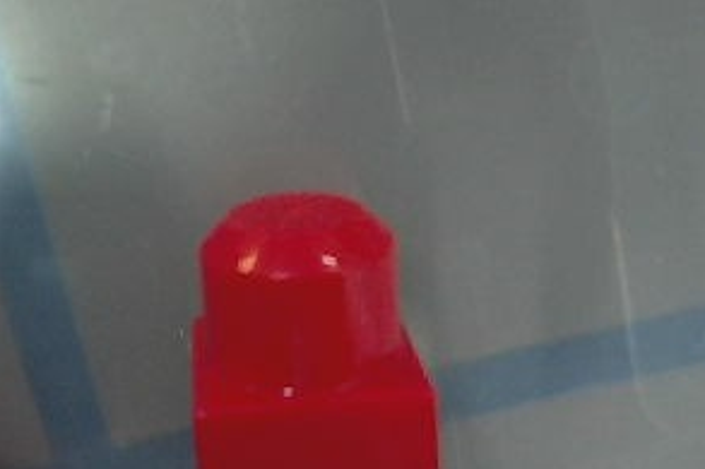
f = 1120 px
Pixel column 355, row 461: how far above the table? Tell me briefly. Its height is 3.9 cm.
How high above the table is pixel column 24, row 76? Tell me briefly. Its height is 0.0 cm.
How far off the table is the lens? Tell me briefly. The camera is at 16.6 cm.
